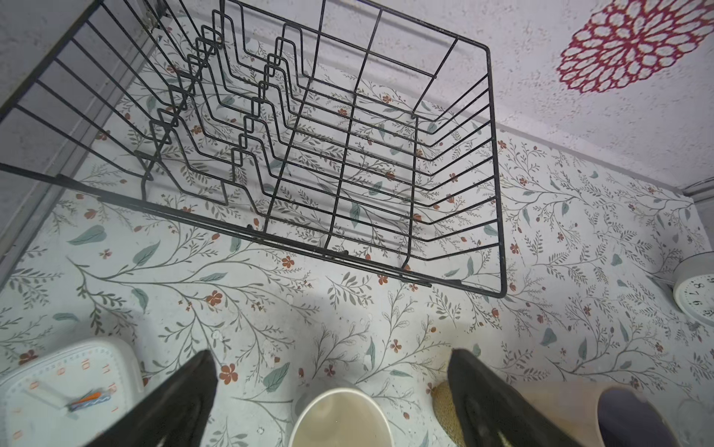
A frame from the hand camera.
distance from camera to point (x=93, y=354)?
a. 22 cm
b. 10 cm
a
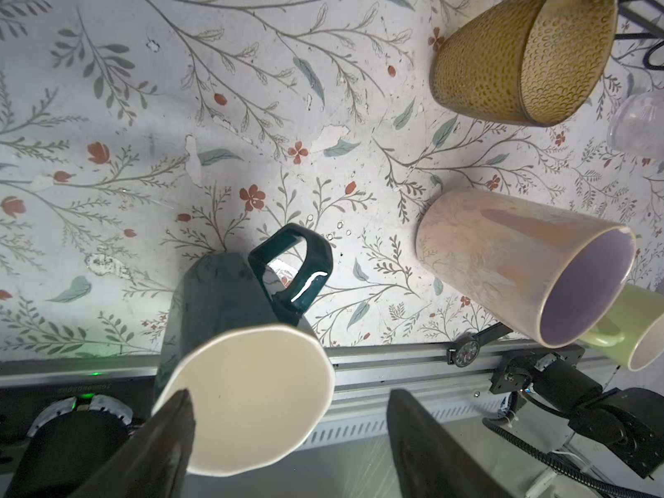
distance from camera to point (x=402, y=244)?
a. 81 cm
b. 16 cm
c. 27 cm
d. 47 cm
c
